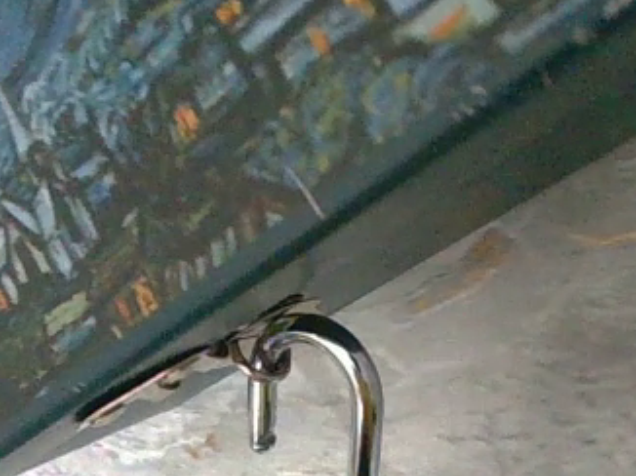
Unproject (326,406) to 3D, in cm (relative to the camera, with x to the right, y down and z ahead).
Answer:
(0.2, 3.5, 15.6)

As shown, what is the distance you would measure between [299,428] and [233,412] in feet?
0.062

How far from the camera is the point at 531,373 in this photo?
0.129 m

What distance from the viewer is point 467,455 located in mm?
138

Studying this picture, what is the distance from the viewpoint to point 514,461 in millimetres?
133

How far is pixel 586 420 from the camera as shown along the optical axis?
12.4cm

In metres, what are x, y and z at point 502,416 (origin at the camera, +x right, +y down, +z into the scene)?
(0.033, 0.032, 0.133)

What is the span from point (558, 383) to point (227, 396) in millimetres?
78

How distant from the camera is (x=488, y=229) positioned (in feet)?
0.426

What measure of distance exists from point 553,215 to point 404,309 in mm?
34

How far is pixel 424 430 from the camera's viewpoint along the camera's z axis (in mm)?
143

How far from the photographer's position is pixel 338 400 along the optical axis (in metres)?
0.154

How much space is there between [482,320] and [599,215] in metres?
0.028

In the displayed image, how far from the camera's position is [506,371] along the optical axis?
13.2cm

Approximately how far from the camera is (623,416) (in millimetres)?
120

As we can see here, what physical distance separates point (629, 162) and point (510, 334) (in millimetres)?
35

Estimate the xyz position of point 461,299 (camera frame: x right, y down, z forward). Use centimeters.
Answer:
(2.6, 1.1, 13.5)
